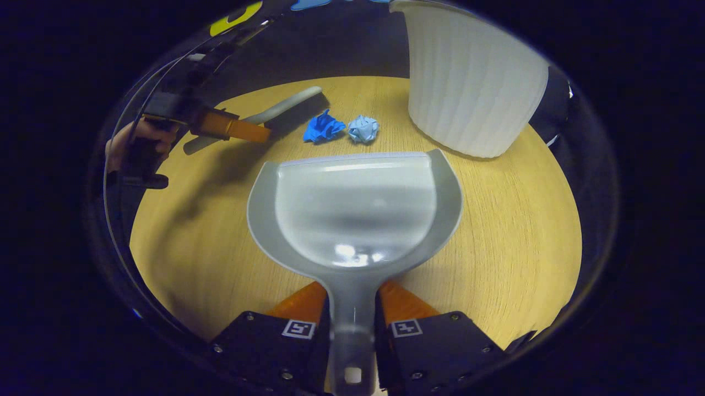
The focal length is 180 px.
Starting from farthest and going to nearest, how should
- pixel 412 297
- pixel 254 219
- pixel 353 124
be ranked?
pixel 353 124 → pixel 254 219 → pixel 412 297

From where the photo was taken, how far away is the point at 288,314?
0.084m

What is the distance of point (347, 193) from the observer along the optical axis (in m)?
0.172

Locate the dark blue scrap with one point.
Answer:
[322,127]

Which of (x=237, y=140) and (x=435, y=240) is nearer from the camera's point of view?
(x=435, y=240)

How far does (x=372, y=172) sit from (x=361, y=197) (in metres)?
0.033

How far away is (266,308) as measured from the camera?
0.136 metres

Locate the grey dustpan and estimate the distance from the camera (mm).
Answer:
(355, 212), 164 mm

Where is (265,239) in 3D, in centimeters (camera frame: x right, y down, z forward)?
(-7.0, 2.3, 14.0)

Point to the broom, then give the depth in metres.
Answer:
[283, 107], 0.214 metres

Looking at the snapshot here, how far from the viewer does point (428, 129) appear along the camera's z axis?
197 mm

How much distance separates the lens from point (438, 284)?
0.434 ft

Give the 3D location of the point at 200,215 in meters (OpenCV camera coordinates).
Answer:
(-0.206, 0.000, 0.191)

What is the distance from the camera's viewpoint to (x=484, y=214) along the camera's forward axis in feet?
0.506

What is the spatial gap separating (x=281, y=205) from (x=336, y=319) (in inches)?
5.18

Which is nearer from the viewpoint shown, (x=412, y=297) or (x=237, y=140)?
(x=412, y=297)

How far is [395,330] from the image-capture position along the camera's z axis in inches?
2.53

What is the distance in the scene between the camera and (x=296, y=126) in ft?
0.815

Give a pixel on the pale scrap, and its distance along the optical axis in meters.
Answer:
(363, 129), 0.196 meters

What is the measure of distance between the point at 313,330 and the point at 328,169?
0.165 meters

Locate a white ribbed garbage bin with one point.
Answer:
[468,82]
